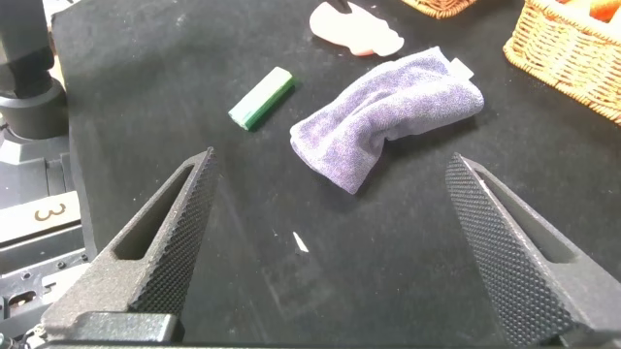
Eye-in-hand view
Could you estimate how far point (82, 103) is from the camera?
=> About 46.0 cm.
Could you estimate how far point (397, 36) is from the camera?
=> About 37.1 cm.
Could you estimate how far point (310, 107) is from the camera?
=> About 35.3 cm.
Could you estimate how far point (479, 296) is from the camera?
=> About 22.8 cm.
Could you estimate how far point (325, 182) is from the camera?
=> About 30.4 cm.
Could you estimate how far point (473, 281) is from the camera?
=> About 23.4 cm.
